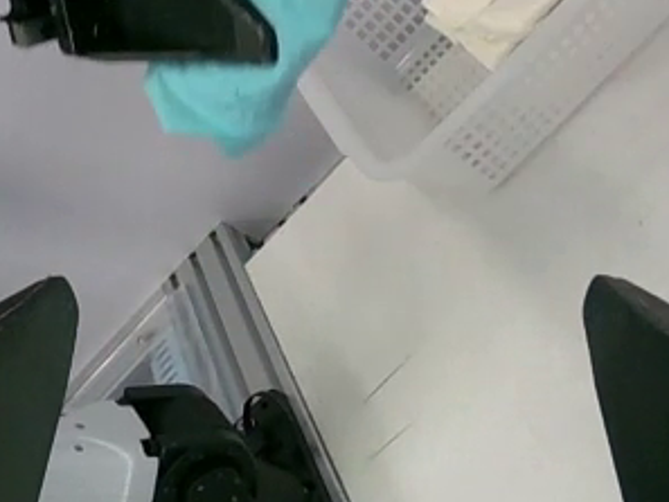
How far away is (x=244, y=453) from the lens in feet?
1.788

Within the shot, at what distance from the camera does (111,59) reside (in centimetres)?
29.8

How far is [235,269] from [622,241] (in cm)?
36.7

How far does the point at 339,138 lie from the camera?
608mm

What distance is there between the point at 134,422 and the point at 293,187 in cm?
37.8

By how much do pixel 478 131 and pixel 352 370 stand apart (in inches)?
7.99

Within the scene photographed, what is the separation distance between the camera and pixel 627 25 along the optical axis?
1.845ft

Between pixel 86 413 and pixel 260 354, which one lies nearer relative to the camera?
pixel 86 413

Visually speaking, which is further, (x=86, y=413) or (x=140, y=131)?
(x=140, y=131)

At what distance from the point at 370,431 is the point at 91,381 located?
14.68 inches

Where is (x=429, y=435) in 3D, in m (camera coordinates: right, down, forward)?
(0.061, 0.119, 0.577)

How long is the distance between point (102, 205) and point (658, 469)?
71.7 centimetres

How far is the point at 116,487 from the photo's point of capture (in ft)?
1.637

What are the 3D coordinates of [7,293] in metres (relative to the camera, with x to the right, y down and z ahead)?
(-0.300, 0.039, 0.809)

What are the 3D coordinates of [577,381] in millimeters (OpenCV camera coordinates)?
(143, 76, 522)

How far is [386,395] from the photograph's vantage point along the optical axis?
61.6cm

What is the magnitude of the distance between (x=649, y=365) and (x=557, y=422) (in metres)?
0.414

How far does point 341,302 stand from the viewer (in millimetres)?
688

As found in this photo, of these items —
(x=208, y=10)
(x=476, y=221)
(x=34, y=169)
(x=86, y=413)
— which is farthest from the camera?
(x=34, y=169)

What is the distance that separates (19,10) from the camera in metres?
0.302

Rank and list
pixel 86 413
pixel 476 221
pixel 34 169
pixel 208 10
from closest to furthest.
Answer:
pixel 208 10, pixel 86 413, pixel 476 221, pixel 34 169

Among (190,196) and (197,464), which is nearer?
(197,464)

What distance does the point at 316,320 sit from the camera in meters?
0.697
